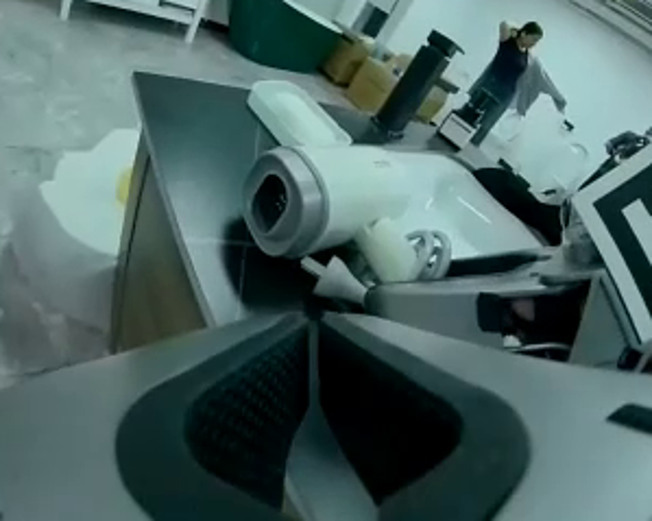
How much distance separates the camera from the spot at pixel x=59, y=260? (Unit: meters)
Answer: Close to 0.653m.
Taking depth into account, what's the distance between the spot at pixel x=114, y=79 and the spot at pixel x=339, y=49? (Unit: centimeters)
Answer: Roughly 220.1cm in a straight line.
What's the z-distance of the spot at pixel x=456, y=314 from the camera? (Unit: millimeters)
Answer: 172mm, roughly.
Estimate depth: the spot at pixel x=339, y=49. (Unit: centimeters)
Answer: It's roughly 272.2cm from the lens.
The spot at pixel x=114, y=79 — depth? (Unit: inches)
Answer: It's roughly 52.4in from the lens.
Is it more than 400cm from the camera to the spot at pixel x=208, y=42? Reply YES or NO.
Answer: NO.
